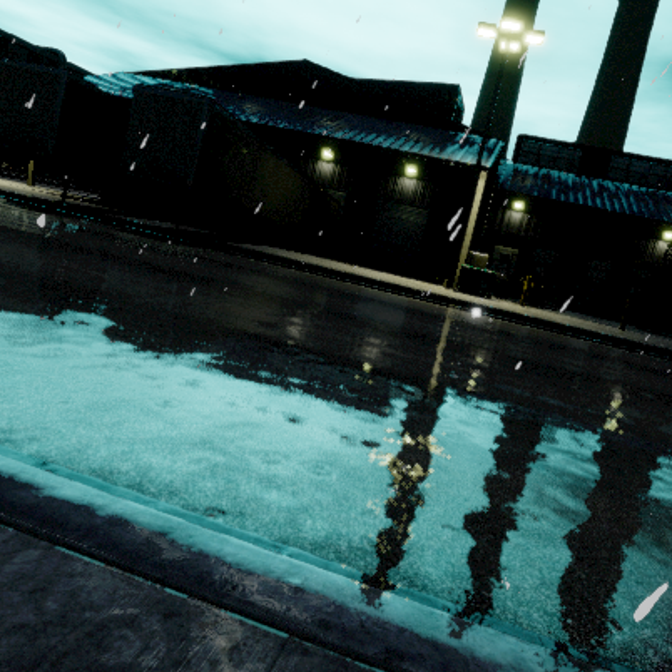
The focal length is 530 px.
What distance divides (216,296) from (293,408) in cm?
512

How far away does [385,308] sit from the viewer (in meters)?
12.5

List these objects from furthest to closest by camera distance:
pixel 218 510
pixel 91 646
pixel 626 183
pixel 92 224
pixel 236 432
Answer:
1. pixel 626 183
2. pixel 92 224
3. pixel 236 432
4. pixel 218 510
5. pixel 91 646

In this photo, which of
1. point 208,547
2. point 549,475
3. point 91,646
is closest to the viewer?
point 91,646

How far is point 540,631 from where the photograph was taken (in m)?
2.25

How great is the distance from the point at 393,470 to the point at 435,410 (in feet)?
5.55

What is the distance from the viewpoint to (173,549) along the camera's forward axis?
1.89 metres

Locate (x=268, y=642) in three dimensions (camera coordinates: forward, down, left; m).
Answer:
(1.58, 0.89, 0.19)

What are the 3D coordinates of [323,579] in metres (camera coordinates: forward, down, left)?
(1.87, 0.84, 0.04)

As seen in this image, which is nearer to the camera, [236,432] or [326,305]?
[236,432]

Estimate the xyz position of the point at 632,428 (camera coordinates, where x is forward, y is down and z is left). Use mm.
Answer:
(6049, 1087, -3495)

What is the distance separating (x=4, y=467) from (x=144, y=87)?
17.8 meters

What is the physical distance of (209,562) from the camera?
1851 millimetres

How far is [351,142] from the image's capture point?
24.7 meters

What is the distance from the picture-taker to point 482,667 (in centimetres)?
159

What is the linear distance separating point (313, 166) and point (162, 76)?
11.3 meters

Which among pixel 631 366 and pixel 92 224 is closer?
pixel 631 366

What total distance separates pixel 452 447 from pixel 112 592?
10.00ft

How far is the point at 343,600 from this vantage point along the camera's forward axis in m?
1.78

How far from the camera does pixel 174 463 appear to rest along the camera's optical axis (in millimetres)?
3107

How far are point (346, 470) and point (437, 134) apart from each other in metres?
27.6

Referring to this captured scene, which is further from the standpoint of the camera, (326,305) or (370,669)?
(326,305)

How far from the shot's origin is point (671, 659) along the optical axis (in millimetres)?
2217
